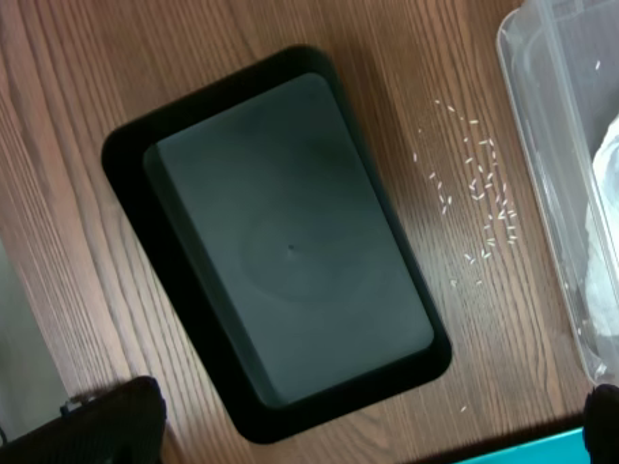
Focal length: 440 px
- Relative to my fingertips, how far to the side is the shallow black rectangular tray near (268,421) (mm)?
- Left 94 millimetres.
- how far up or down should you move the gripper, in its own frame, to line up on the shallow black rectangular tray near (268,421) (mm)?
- Down 234 millimetres.
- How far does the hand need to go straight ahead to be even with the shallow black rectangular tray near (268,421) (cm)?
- 20.7 centimetres.
